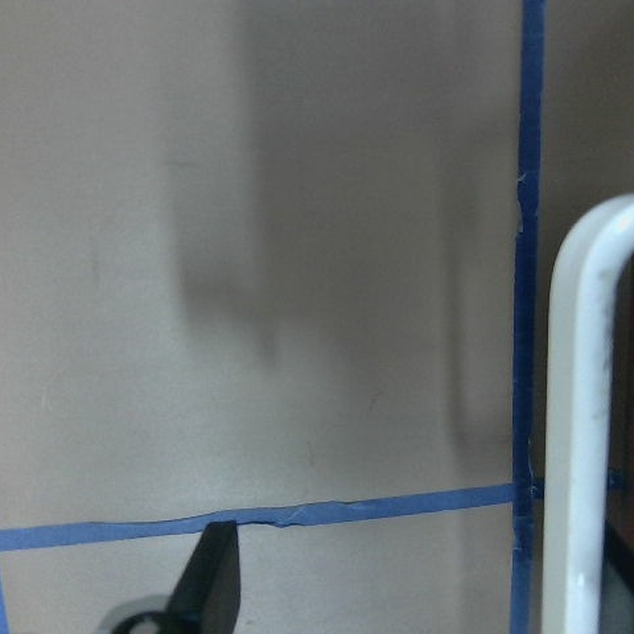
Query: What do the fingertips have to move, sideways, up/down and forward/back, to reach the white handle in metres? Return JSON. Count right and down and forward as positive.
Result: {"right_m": 0.050, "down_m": -0.081, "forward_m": -0.009}
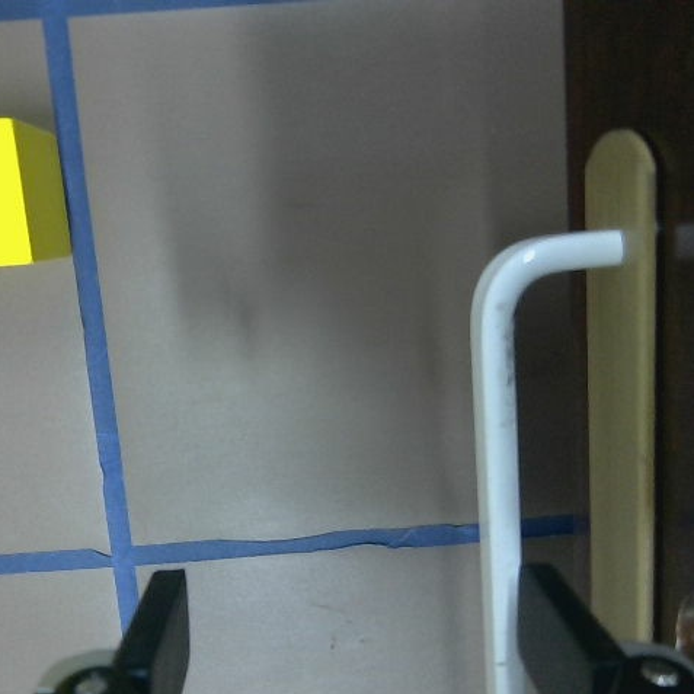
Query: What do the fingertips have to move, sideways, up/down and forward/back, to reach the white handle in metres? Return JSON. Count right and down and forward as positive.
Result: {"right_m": 0.037, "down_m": -0.078, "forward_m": -0.006}
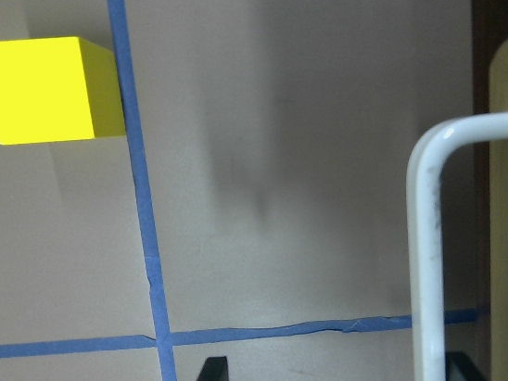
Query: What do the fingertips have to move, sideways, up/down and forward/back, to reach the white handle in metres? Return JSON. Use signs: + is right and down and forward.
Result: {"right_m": 0.036, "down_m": -0.086, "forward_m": -0.016}
